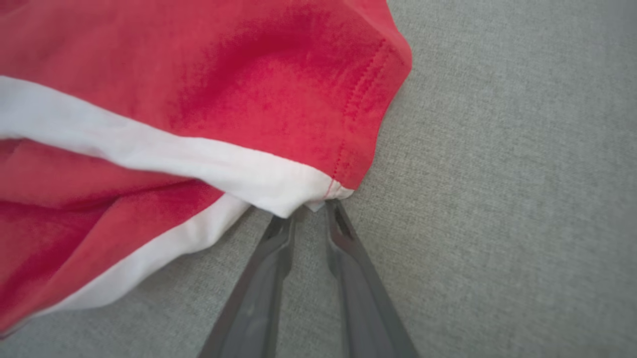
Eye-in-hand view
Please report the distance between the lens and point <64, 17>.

Roughly 7.4 centimetres

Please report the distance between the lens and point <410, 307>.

Roughly 8.9 centimetres

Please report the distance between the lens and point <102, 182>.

Roughly 8.0 centimetres

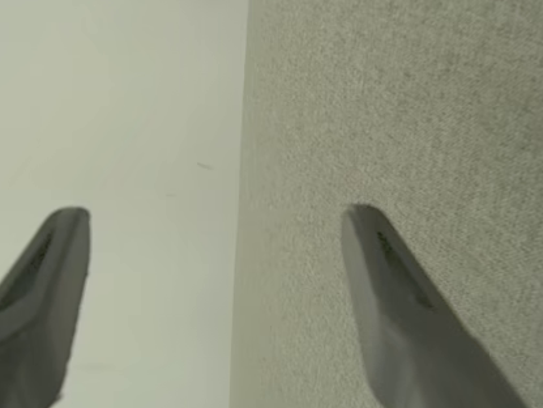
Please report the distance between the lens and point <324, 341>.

Roughly 29.4 centimetres

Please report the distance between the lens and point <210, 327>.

Roughly 77.2 centimetres

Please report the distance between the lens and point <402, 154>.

Roughly 19.8 centimetres

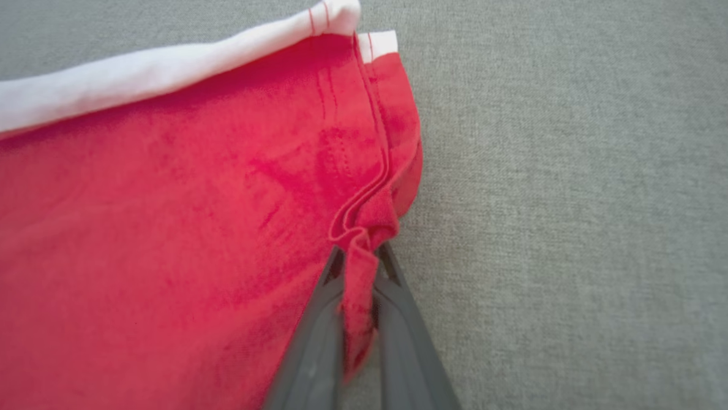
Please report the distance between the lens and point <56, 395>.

Roughly 8.6 centimetres

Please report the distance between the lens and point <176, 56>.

Roughly 12.1 centimetres

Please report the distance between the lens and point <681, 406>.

Roughly 7.7 centimetres

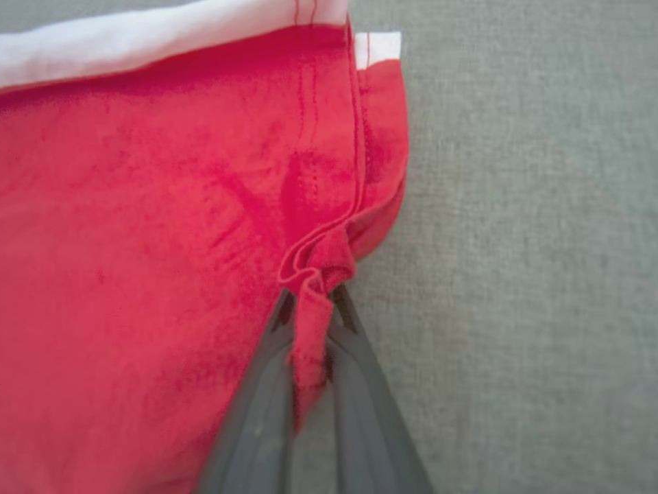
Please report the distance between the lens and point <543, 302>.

Roughly 9.3 centimetres

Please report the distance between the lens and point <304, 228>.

Roughly 9.5 centimetres

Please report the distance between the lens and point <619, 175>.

Roughly 10.3 centimetres

